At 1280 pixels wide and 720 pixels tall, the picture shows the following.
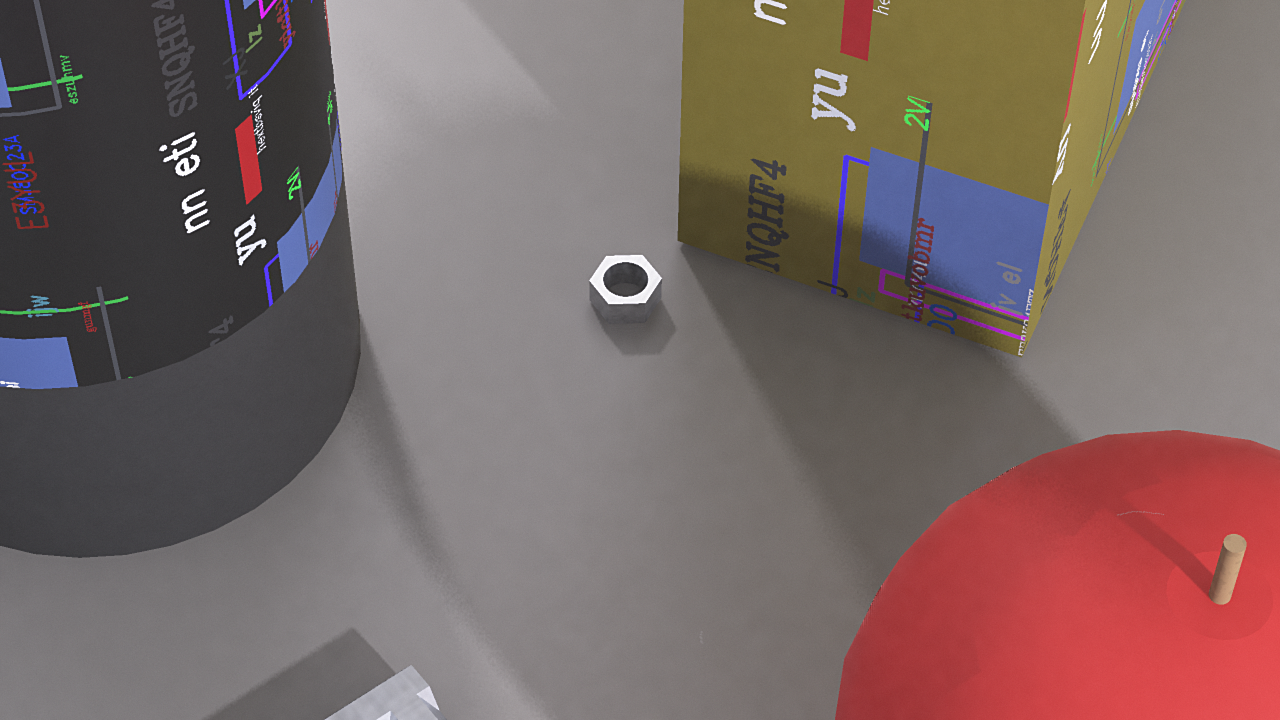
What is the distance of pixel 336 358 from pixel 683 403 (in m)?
0.05

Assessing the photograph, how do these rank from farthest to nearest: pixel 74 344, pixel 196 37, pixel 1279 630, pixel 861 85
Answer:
pixel 861 85 > pixel 74 344 > pixel 196 37 > pixel 1279 630

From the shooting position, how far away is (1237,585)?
326 millimetres

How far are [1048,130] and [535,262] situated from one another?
91 mm

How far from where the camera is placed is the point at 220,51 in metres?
0.36

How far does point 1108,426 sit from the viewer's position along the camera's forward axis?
436 mm

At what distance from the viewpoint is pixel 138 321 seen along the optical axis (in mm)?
381

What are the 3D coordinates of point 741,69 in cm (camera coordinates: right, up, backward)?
(1.5, 4.2, -42.1)

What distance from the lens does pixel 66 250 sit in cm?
36.7

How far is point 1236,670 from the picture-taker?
1.051 feet

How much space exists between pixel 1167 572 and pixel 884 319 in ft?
0.41

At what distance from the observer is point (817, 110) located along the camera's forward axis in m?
0.42

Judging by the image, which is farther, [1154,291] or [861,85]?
[1154,291]

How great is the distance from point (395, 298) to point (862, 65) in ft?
0.28

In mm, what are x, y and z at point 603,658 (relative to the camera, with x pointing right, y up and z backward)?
(-5, -42, -410)

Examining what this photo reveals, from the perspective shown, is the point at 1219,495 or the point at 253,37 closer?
the point at 1219,495

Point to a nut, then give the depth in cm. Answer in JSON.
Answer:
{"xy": [630, 274], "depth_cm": 45.0}

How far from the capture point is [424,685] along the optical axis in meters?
0.40
